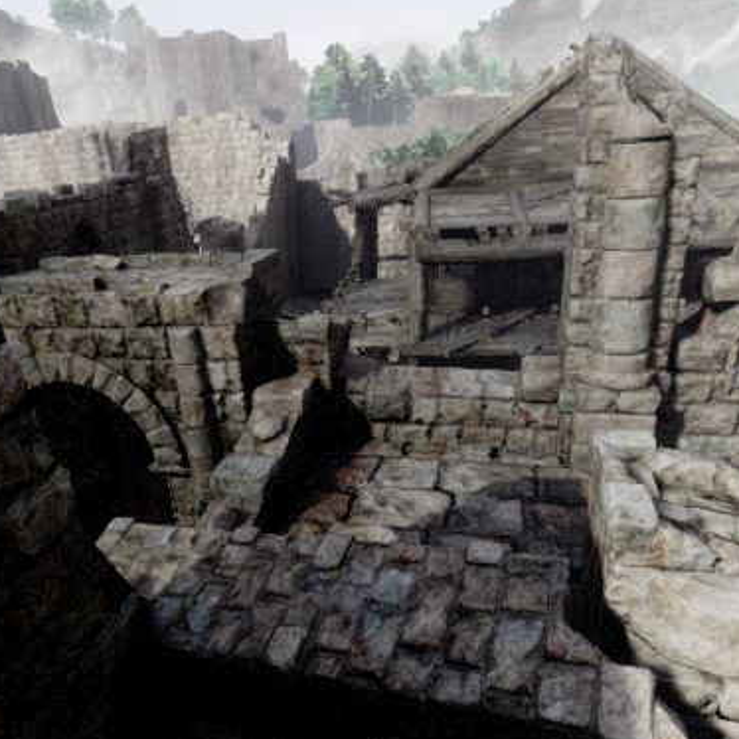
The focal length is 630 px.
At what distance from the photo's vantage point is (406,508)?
834 cm

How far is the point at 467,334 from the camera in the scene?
50.8 ft

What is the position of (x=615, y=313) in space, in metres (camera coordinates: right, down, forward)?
(3.12, -0.68, 8.46)

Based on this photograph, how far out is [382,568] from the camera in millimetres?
5062

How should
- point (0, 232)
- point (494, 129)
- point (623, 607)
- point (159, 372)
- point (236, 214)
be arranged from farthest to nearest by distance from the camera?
point (236, 214), point (494, 129), point (0, 232), point (159, 372), point (623, 607)

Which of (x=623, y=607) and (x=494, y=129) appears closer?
(x=623, y=607)

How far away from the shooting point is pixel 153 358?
9.33 m

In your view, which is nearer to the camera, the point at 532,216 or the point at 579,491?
the point at 579,491

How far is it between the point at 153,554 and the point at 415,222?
1078 centimetres

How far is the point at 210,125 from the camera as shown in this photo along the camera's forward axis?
32.2 meters

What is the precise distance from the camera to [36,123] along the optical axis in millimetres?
43022

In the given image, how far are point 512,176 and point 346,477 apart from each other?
34.6ft

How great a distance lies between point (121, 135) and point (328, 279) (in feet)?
42.7

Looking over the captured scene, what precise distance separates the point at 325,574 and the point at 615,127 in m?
6.25

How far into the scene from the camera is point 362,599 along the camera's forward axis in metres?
4.84

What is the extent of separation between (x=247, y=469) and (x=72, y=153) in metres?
31.9

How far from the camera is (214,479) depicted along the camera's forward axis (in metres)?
7.86

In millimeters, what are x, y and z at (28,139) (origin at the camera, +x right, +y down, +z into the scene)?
(-18234, -12191, 33509)

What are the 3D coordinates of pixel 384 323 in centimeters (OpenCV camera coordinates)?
(36, -119, 1721)

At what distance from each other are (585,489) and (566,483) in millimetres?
271

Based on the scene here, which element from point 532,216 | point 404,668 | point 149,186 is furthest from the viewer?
point 149,186

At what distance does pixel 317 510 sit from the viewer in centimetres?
838

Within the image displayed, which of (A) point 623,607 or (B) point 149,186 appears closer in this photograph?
(A) point 623,607
